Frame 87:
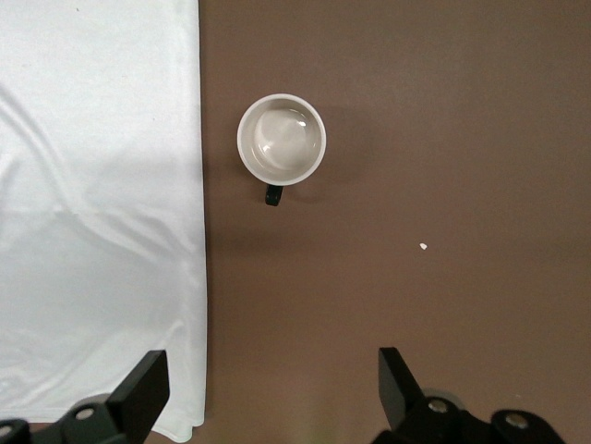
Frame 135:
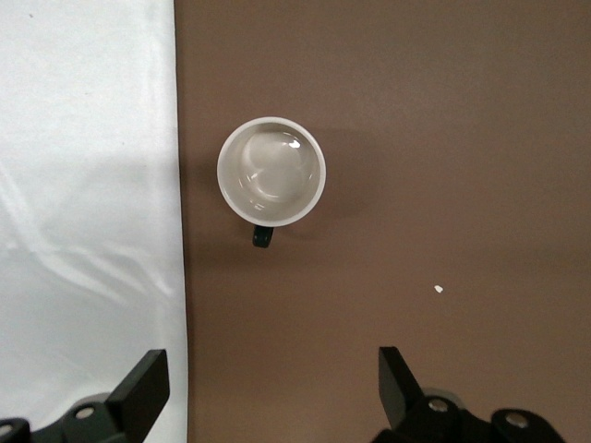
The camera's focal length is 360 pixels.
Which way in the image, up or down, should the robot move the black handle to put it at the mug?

Up.

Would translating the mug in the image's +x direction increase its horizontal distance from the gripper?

No.

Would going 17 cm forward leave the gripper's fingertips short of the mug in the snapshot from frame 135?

Yes.

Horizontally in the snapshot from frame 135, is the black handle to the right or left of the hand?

Left.

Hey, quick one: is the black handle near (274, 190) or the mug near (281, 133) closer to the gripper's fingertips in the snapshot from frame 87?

The black handle.

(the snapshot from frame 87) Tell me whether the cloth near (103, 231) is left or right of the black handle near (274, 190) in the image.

Left.

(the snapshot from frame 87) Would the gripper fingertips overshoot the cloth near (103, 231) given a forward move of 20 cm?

No.

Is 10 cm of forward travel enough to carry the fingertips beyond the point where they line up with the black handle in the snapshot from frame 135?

No.

